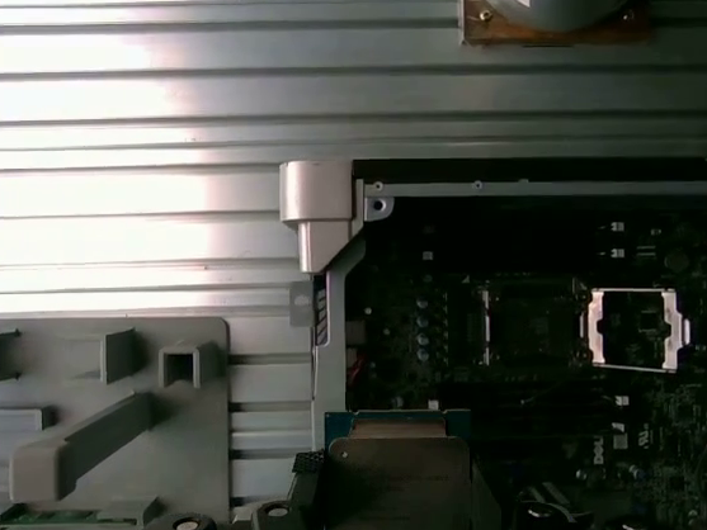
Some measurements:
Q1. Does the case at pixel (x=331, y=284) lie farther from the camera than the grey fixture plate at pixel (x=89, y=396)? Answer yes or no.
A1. No.

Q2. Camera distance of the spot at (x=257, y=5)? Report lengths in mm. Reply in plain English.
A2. That's 428 millimetres.

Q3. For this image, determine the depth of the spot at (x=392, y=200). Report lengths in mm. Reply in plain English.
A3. The spot at (x=392, y=200) sits about 252 millimetres away.

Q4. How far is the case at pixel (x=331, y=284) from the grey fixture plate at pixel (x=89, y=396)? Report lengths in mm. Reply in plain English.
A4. They're about 271 millimetres apart.

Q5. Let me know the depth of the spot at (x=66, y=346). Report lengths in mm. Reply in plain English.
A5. Roughly 414 millimetres.

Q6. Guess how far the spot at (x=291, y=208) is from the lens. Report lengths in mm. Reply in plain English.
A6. The spot at (x=291, y=208) sits about 254 millimetres away.

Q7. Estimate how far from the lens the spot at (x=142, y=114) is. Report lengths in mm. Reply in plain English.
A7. Maybe 426 millimetres.

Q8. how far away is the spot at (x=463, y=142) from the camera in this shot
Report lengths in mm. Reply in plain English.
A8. 422 millimetres or so.

